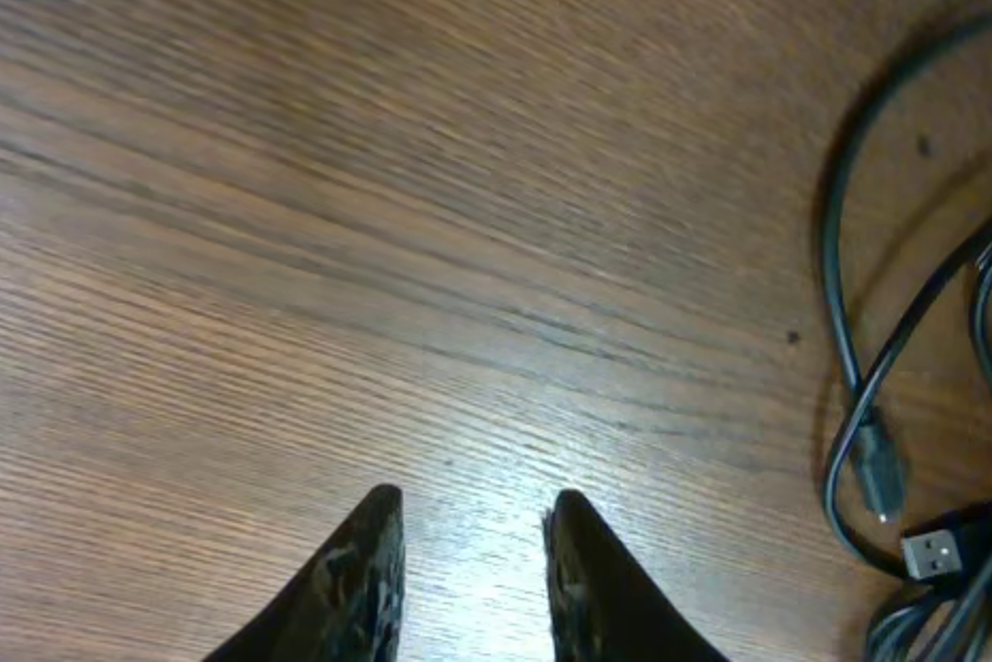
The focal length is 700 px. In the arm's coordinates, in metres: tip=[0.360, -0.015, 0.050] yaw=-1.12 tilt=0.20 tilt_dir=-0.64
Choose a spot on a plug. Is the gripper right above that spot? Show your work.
Plug: at (877, 462)
Spot straight below the gripper: (438, 335)
Offset right in the image ≈ 0.121 m
Offset up in the image ≈ -0.049 m
Image right, in the arm's axes = (cos(yaw), sin(yaw)) = (cos(-1.12), sin(-1.12)) = (0.436, -0.900)
Image up, in the arm's axes = (-sin(yaw), cos(yaw)) = (0.900, 0.436)
Move = offset right × image right + offset up × image up = 0.121 × (0.436, -0.900) + (-0.049) × (0.900, 0.436) = (0.009, -0.130) m
New position = tip + move = (0.360, -0.015) + (0.009, -0.130) = (0.369, -0.145) m
Distance to move = √(0.009² + (-0.130)²) = 0.130 m
Lined up (within 0.02 m)? 0.130 ≥ 0.02, so no
